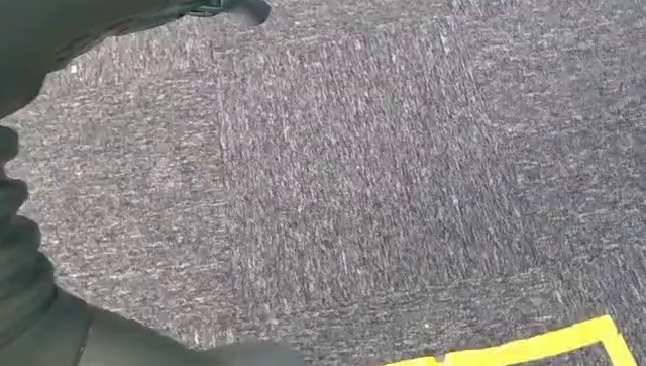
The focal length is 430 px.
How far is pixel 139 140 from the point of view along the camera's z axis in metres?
0.557

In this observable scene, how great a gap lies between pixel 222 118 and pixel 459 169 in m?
0.304

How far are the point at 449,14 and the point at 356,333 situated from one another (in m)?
0.434

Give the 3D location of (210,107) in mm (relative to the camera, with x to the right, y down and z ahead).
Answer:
(-147, -99, 563)

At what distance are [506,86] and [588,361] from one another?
0.332 meters

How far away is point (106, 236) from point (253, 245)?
18.3cm

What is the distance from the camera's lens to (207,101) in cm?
56.6

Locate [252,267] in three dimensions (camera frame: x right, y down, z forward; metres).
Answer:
(-0.081, 0.098, 0.503)

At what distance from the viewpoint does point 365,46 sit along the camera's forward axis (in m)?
0.576

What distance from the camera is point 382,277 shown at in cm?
49.1

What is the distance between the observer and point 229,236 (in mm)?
514

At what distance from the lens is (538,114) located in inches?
21.44

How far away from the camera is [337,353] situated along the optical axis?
472 mm

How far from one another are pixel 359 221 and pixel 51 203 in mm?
388

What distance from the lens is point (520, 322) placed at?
1.545 feet

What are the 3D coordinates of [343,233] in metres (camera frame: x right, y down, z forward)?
(0.024, 0.058, 0.508)

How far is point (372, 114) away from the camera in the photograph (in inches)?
21.58

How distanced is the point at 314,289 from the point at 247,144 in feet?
0.647
